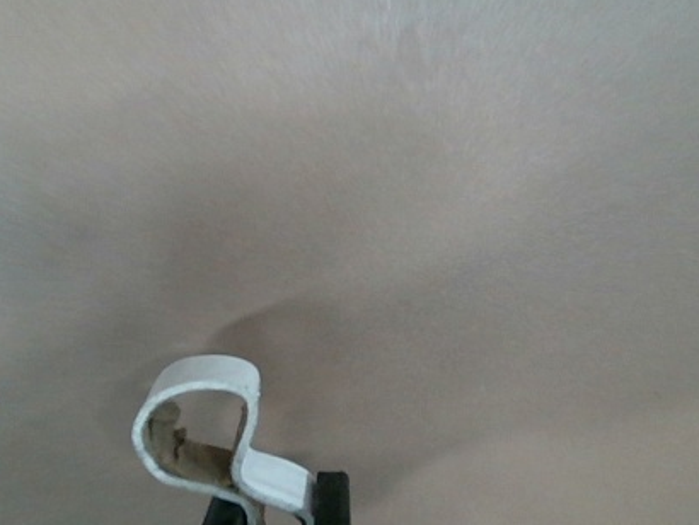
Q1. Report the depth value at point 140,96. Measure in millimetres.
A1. 150 millimeters

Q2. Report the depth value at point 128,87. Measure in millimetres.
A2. 149 millimeters

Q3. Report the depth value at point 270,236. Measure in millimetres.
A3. 162 millimeters

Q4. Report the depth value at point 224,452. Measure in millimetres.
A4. 159 millimeters

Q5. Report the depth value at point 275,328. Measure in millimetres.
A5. 169 millimeters

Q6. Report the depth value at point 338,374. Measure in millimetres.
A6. 174 millimeters

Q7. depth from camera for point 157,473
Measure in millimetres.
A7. 139 millimeters

